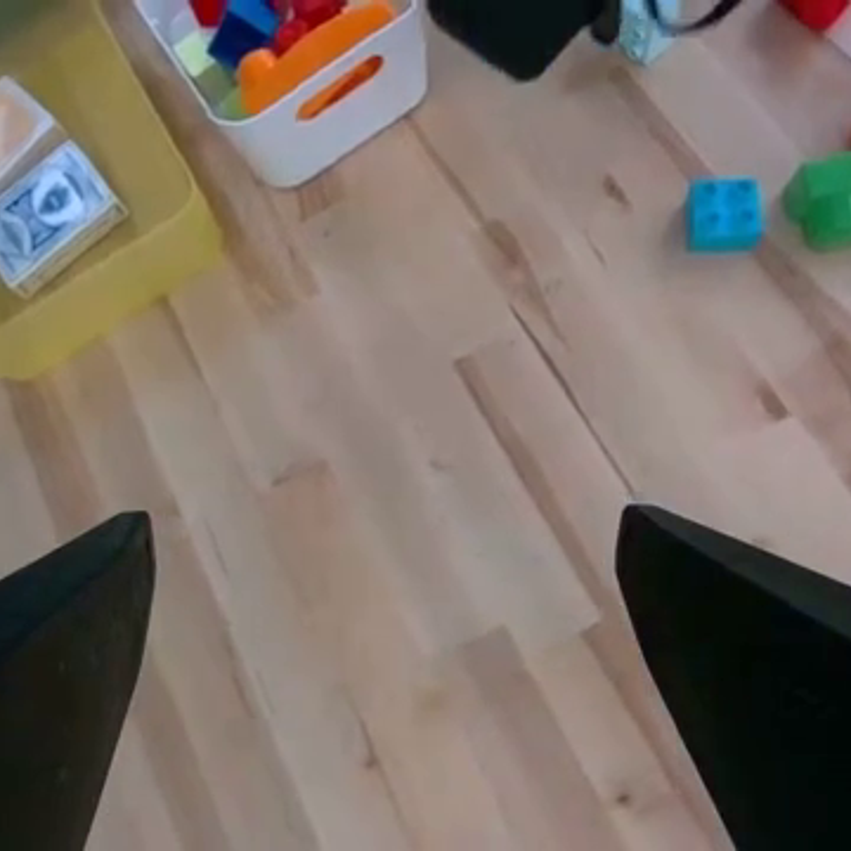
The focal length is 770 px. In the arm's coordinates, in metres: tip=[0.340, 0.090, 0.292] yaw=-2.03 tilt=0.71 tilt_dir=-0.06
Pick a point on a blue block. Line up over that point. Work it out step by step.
Blue block: pixel (726, 225)
Going straight down, the gripper lands at: (542, 616)
Error right in the image ≈ 0.106 m
Error up in the image ≈ 0.192 m
Image right, in the arm's axes = (cos(yaw), sin(yaw)) = (cos(-2.03), sin(-2.03)) = (-0.443, -0.896)
Image up, in the arm's axes = (-sin(yaw), cos(yaw)) = (0.896, -0.443)
Move = error right · image right + error up · image up = 0.106 · (-0.443, -0.896) + 0.192 · (0.896, -0.443) = (0.125, -0.180) m
Goal = tip + move = (0.340, 0.090) + (0.125, -0.180) = (0.465, -0.090) m
Length of the move = √(0.125² + (-0.180)²) = 0.219 m
Already lined up (within 0.02 m)? 0.219 ≥ 0.02, so no
